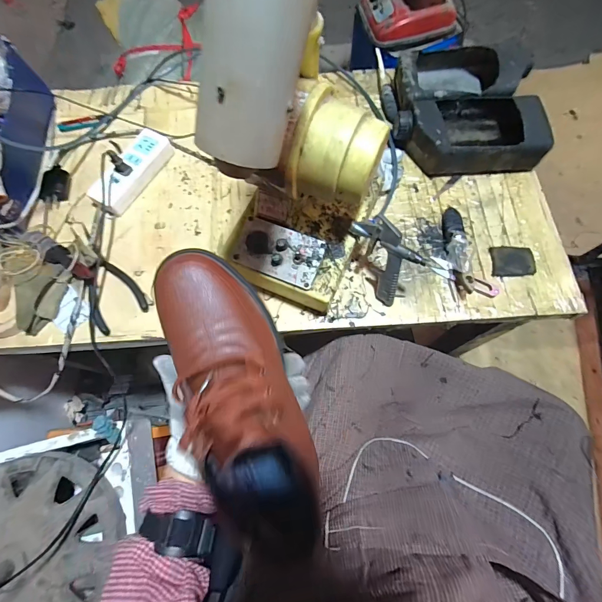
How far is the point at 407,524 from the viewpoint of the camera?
14.16 inches

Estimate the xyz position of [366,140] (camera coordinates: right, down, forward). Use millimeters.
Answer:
(66, -162, 338)

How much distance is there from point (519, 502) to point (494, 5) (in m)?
1.882

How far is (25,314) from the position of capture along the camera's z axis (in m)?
0.474

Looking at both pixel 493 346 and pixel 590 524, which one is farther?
pixel 493 346

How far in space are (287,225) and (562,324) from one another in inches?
38.79

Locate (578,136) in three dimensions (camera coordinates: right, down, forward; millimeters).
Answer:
(1042, -619, 1262)

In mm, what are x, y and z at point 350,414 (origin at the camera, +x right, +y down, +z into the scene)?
(67, 153, 454)

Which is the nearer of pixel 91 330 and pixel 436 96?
pixel 91 330

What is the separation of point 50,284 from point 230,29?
0.466 meters

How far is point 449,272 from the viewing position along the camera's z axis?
1.650ft

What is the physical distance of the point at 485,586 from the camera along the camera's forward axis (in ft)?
0.932

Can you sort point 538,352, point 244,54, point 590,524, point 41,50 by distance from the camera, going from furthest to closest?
point 41,50 → point 538,352 → point 590,524 → point 244,54

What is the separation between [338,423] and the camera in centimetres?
44.5

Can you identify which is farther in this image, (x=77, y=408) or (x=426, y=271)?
(x=77, y=408)

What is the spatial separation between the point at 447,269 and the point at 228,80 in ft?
1.345

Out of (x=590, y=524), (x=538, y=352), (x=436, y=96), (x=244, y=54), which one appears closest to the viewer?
(x=244, y=54)

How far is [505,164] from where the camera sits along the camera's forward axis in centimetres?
54.2

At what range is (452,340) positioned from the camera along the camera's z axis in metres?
0.792

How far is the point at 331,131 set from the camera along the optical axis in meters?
0.337

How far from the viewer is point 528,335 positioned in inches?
40.60

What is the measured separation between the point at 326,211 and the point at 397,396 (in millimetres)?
284

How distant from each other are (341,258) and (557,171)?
1159 millimetres
